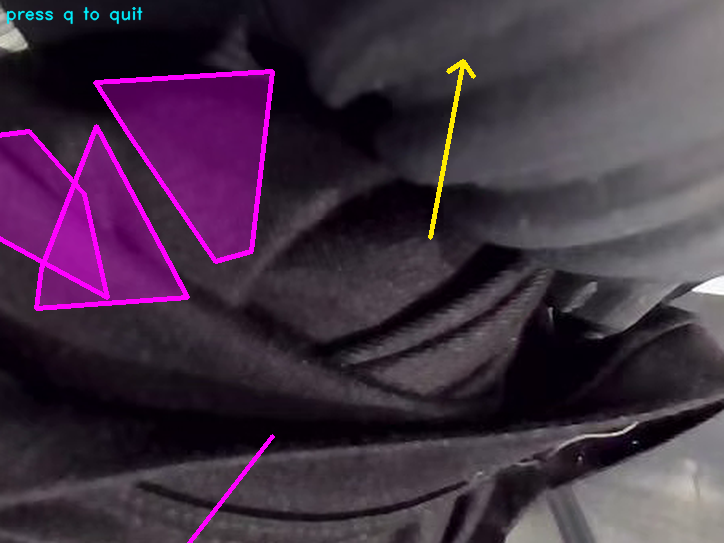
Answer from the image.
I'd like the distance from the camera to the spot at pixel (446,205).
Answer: 3 inches
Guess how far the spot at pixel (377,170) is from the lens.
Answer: 3 inches
